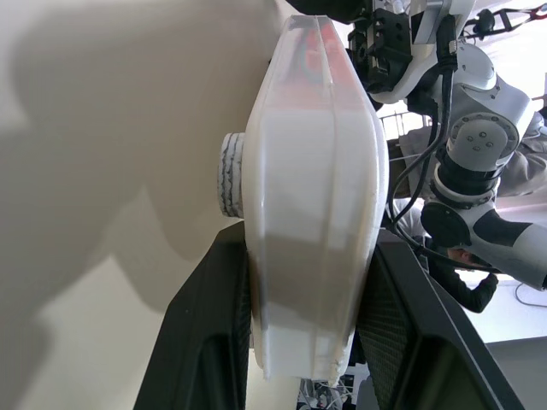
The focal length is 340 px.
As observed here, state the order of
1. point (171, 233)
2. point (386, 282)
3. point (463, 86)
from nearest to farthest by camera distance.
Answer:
point (386, 282)
point (171, 233)
point (463, 86)

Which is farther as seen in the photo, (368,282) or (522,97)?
(522,97)

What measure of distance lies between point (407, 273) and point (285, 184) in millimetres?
29

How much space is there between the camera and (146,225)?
102 millimetres

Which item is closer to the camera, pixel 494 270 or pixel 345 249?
pixel 345 249

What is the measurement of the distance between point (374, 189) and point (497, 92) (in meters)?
0.272

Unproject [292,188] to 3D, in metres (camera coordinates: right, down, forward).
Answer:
(0.004, -0.004, 0.065)

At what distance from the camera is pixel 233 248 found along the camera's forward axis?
72mm

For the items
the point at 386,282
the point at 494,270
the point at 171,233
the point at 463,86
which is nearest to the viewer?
the point at 386,282

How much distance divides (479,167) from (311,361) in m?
0.288

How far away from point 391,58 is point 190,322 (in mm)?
233

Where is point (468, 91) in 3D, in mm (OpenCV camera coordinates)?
(156, -92, 267)

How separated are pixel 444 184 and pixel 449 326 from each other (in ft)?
1.098

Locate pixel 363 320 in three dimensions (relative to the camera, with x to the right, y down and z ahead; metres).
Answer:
(0.021, 0.026, 0.079)

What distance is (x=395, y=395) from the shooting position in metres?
0.066

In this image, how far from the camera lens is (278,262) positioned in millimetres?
71

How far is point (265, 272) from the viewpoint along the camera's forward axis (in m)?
0.073

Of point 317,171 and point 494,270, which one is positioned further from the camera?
point 494,270

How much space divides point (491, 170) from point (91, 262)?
1.095 ft

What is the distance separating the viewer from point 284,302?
0.078m

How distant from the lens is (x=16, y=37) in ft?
0.260

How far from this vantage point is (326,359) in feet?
0.296

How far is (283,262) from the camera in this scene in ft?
0.234
